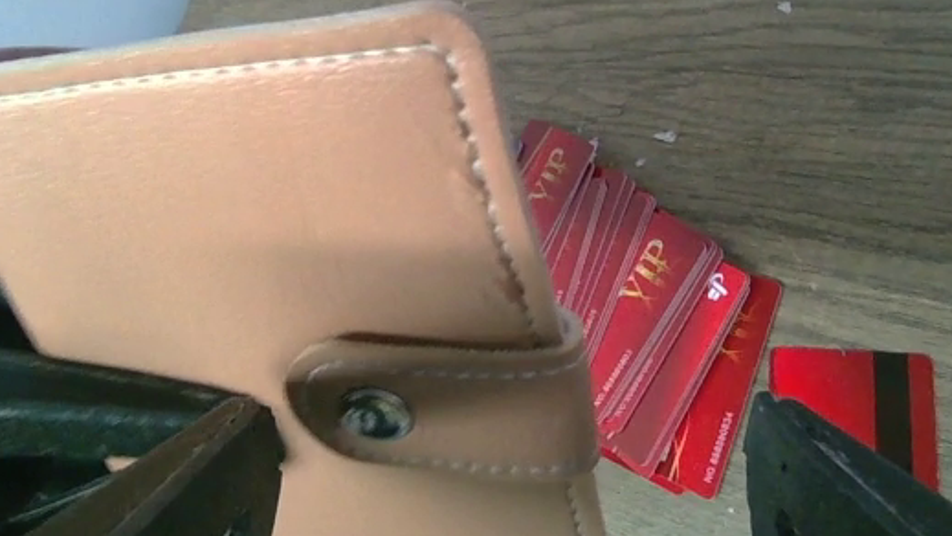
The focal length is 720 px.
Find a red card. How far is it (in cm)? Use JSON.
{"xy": [705, 441], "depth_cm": 27.1}
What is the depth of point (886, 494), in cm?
6.7
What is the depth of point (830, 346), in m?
0.26
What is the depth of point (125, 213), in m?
0.09
